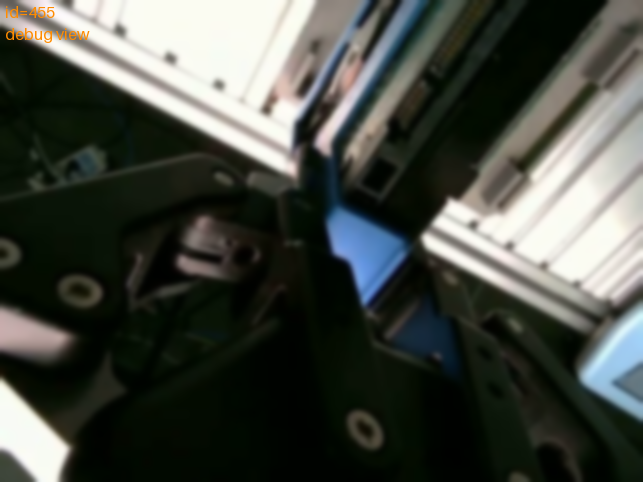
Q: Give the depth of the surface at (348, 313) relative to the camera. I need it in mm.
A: 87 mm
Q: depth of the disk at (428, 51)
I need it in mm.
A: 120 mm
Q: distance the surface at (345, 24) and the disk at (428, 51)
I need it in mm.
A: 232 mm
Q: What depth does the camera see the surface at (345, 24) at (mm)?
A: 328 mm
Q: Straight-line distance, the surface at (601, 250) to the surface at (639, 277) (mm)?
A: 52 mm
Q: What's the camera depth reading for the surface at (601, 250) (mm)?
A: 426 mm
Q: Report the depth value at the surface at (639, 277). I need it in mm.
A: 441 mm
